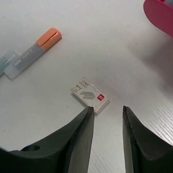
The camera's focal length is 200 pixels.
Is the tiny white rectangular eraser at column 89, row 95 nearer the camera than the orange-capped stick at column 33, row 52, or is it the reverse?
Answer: the tiny white rectangular eraser
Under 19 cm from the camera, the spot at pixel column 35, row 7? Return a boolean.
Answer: false
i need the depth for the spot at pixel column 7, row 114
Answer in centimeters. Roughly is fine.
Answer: roughly 34 cm
